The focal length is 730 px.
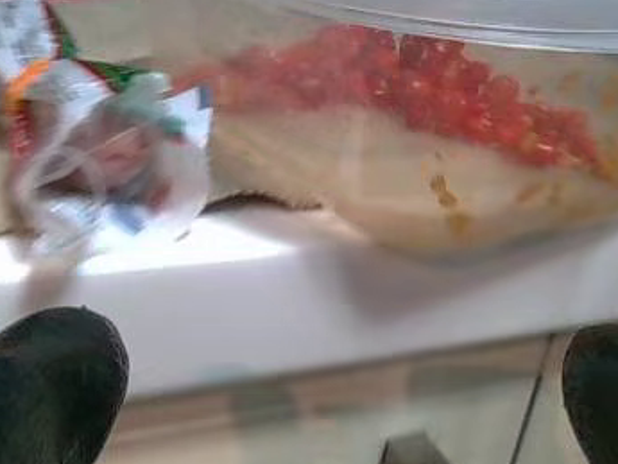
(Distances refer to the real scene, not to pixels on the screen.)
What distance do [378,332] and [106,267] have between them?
0.240ft

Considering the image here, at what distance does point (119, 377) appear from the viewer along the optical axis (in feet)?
0.314

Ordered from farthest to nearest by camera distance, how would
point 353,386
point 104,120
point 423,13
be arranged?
point 353,386
point 104,120
point 423,13

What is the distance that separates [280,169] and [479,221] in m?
0.050

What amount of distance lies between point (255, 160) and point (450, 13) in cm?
7.3

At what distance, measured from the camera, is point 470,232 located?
17.4cm

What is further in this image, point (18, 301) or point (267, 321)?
point (267, 321)

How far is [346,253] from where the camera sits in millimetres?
175

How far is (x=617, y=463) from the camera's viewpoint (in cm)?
8.9

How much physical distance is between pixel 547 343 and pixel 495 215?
0.091 m

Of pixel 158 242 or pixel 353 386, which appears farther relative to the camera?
pixel 353 386

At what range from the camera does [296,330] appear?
0.591 ft

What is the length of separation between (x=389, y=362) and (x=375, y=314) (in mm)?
25

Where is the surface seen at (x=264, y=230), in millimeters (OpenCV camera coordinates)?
(-11, 0, 175)

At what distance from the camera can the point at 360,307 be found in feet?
0.604

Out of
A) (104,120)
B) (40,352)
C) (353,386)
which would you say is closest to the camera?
(40,352)

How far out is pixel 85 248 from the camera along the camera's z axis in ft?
0.514

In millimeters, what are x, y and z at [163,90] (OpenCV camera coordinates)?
(-32, -31, 164)

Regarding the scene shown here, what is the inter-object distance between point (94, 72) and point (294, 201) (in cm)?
5.5

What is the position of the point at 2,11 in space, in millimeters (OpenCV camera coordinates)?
(-94, -67, 224)

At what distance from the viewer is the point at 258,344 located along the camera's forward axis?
17.7cm

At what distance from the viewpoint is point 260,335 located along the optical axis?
0.176 m

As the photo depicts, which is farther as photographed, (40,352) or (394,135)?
(394,135)
